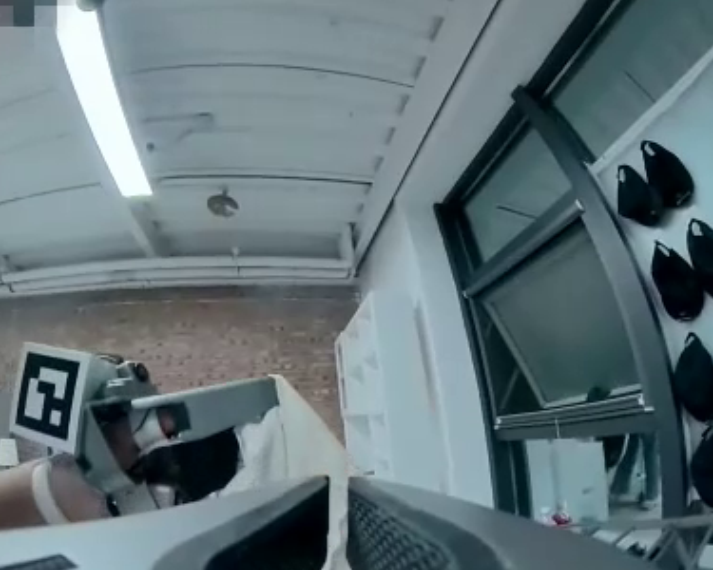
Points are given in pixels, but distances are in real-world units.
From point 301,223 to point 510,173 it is 67.8in.
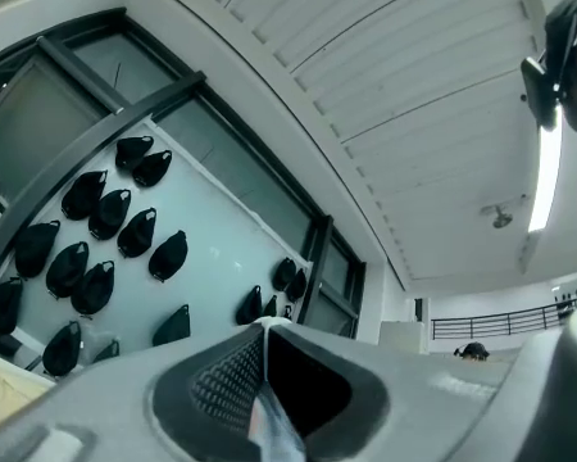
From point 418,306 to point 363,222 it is 222.9in.
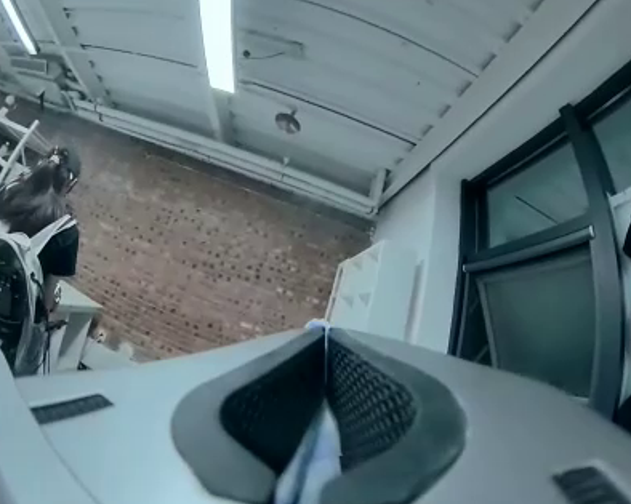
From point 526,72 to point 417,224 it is 49.7in.
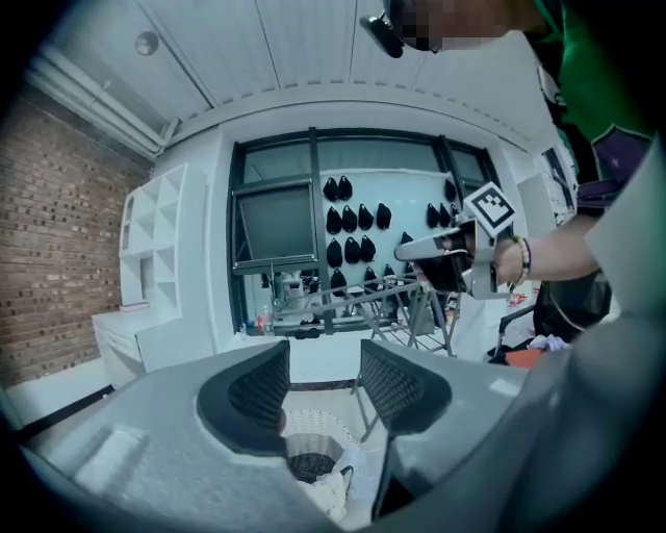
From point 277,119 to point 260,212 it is 42.0in.
